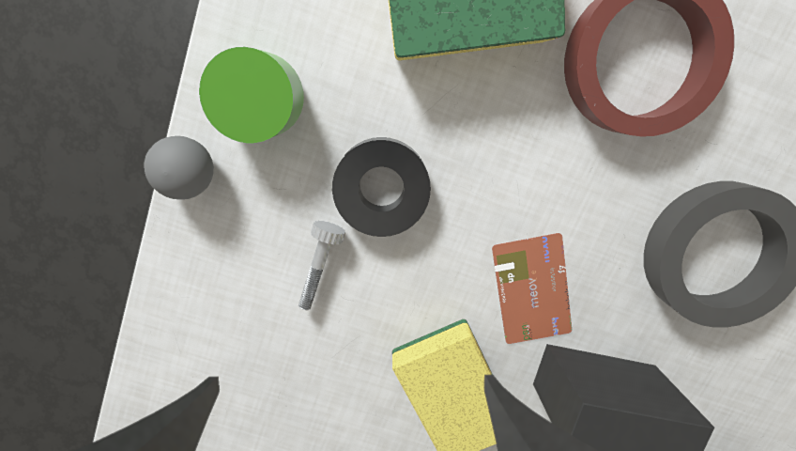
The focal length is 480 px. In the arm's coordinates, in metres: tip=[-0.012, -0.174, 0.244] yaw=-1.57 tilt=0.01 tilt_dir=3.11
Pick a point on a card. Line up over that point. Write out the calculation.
Card: pixel (532, 287)
Where the gripper would land: (375, 194)
Error right in the image ~ 0.122 m
Error up in the image ~ -0.074 m
Image right, in the arm's axes = (cos(yaw), sin(yaw)) = (cos(-1.57), sin(-1.57)) = (0.001, -1.000)
Image up, in the arm's axes = (-sin(yaw), cos(yaw)) = (1.000, 0.001)
Move = error right * image right + error up * image up = 0.122 * (0.001, -1.000) + (-0.074) * (1.000, 0.001) = (-0.074, -0.122) m
New position = tip + move = (-0.012, -0.174) + (-0.074, -0.122) = (-0.086, -0.296) m
Distance to move = sqrt((-0.074)**2 + (-0.122)**2) = 0.143 m
Lined up already (within 0.02 m)? 0.143 >= 0.02, so no
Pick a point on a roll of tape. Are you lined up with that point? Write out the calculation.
Roll of tape: pixel (369, 211)
Where the gripper would land: (375, 194)
Error right in the image ~ -0.004 m
Error up in the image ~ -0.008 m
Image right, in the arm's axes = (cos(yaw), sin(yaw)) = (cos(-1.57), sin(-1.57)) = (0.001, -1.000)
Image up, in the arm's axes = (-sin(yaw), cos(yaw)) = (1.000, 0.001)
Move = error right * image right + error up * image up = -0.004 * (0.001, -1.000) + (-0.008) * (1.000, 0.001) = (-0.008, 0.004) m
New position = tip + move = (-0.012, -0.174) + (-0.008, 0.004) = (-0.020, -0.170) m
Distance to move = sqrt((-0.008)**2 + 0.004**2) = 0.009 m
Lined up (within 0.02 m)? 0.009 < 0.02, so yes
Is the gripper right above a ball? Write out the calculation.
Ball: pixel (178, 167)
Where the gripper would land: (375, 194)
Error right in the image ~ -0.124 m
Error up in the image ~ 0.027 m
Image right, in the arm's axes = (cos(yaw), sin(yaw)) = (cos(-1.57), sin(-1.57)) = (0.001, -1.000)
Image up, in the arm's axes = (-sin(yaw), cos(yaw)) = (1.000, 0.001)
Move = error right * image right + error up * image up = -0.124 * (0.001, -1.000) + 0.027 * (1.000, 0.001) = (0.027, 0.124) m
New position = tip + move = (-0.012, -0.174) + (0.027, 0.124) = (0.015, -0.050) m
Distance to move = sqrt(0.027**2 + 0.124**2) = 0.127 m
Lined up (within 0.02 m)? 0.127 >= 0.02, so no
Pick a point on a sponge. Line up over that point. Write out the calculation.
Sponge: pixel (447, 387)
Where the gripper would land: (375, 194)
Error right in the image ~ 0.054 m
Error up in the image ~ -0.146 m
Image right, in the arm's axes = (cos(yaw), sin(yaw)) = (cos(-1.57), sin(-1.57)) = (0.001, -1.000)
Image up, in the arm's axes = (-sin(yaw), cos(yaw)) = (1.000, 0.001)
Move = error right * image right + error up * image up = 0.054 * (0.001, -1.000) + (-0.146) * (1.000, 0.001) = (-0.146, -0.054) m
New position = tip + move = (-0.012, -0.174) + (-0.146, -0.054) = (-0.158, -0.228) m
Distance to move = sqrt((-0.146)**2 + (-0.054)**2) = 0.156 m
Lined up already (within 0.02 m)? 0.156 >= 0.02, so no
